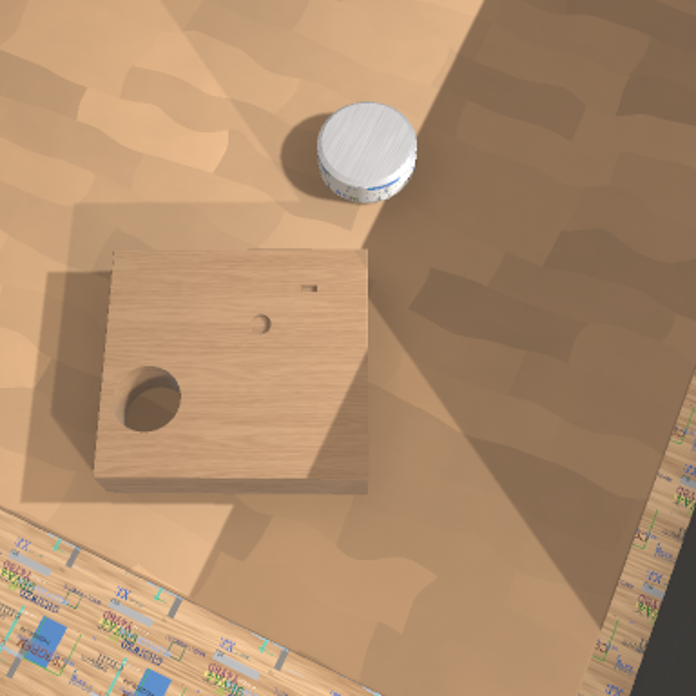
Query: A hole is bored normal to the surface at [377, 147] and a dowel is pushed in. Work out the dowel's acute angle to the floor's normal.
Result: 0 deg.
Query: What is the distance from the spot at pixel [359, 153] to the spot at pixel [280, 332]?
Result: 18.2 centimeters.
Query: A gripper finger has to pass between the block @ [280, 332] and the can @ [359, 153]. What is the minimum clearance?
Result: 6.7 centimeters.
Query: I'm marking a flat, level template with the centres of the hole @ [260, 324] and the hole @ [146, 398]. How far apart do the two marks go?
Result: 10.5 centimeters.
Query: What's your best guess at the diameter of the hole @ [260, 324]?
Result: 1.6 centimeters.
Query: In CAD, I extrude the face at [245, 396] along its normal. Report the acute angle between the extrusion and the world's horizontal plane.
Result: 90 deg.
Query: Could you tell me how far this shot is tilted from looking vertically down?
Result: 21 deg.
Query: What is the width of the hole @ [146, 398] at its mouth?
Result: 5.3 centimeters.
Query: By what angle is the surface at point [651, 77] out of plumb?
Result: 90 deg.
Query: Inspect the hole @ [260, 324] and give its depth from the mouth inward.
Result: 0.4 centimeters.
